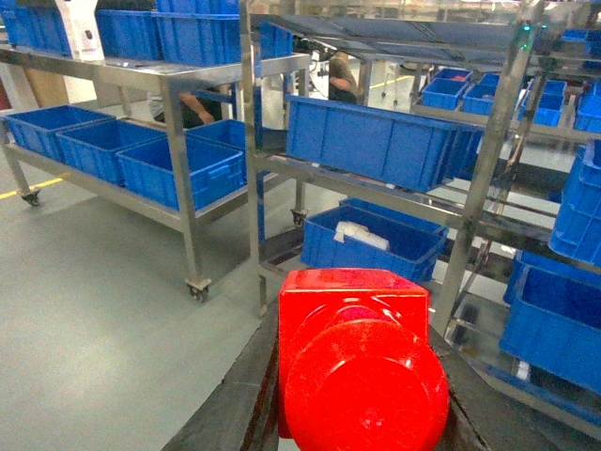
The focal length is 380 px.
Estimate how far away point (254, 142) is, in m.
1.13
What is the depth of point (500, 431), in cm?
6.2
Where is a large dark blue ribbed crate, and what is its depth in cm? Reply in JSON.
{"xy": [408, 150], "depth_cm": 93.9}
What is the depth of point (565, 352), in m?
0.97
